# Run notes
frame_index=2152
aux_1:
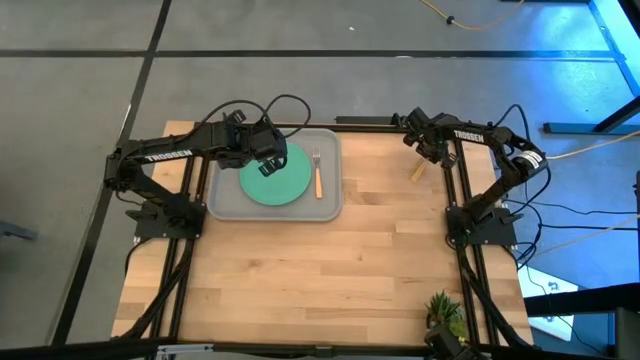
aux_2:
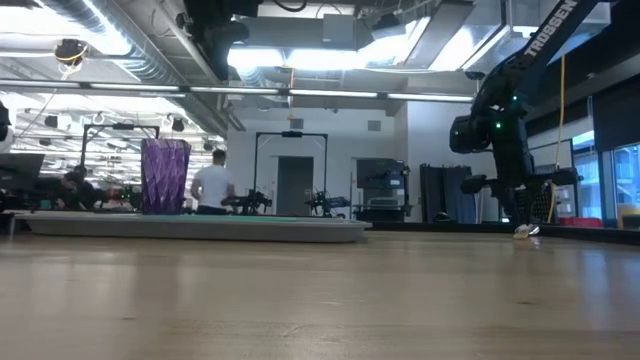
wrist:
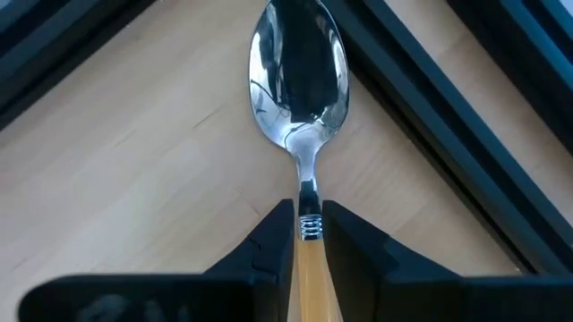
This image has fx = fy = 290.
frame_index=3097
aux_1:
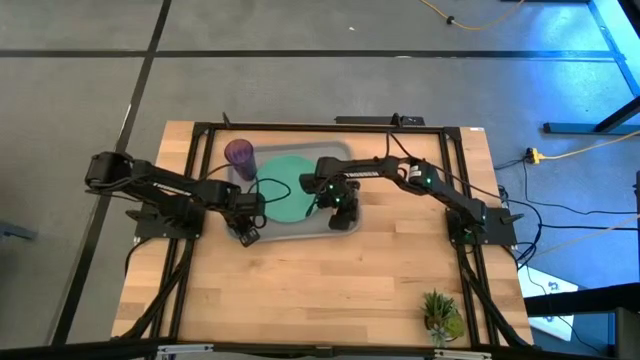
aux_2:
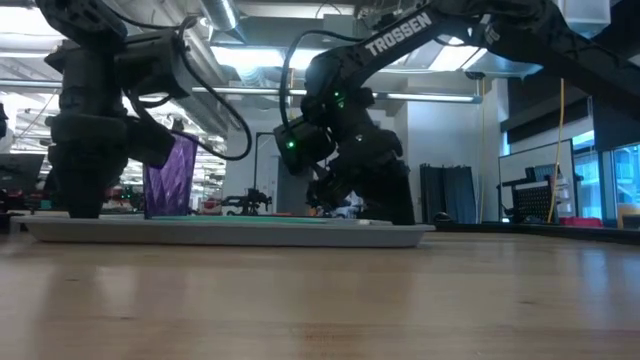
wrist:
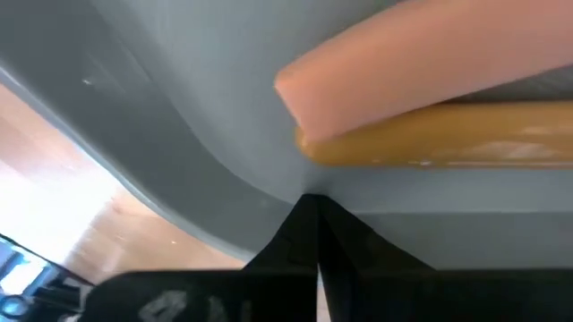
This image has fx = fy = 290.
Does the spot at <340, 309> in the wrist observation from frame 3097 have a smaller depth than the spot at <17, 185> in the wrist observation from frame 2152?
yep

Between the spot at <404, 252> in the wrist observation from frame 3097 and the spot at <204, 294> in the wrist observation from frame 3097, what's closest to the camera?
the spot at <204, 294> in the wrist observation from frame 3097

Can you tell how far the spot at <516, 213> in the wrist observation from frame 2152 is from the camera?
12.3 centimeters

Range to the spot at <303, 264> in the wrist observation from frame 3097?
6.0 centimeters

